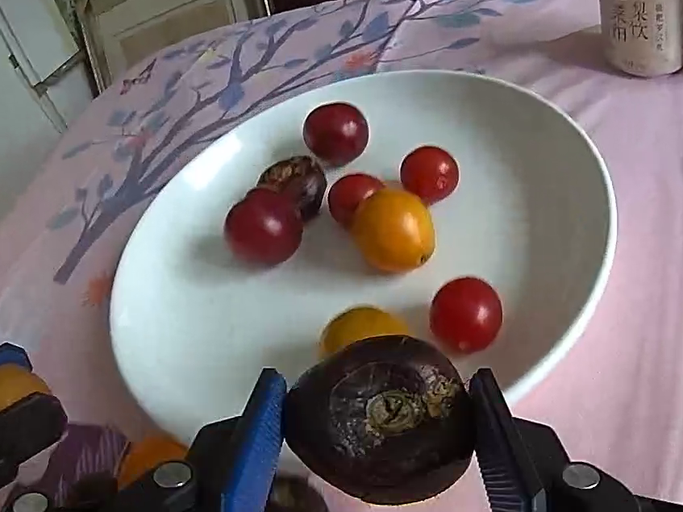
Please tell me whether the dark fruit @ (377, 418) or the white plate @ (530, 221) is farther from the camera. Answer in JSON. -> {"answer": "white plate"}
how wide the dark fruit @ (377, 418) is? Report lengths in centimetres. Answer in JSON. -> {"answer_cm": 4.1}
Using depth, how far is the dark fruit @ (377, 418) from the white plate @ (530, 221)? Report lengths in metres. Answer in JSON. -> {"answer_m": 0.157}
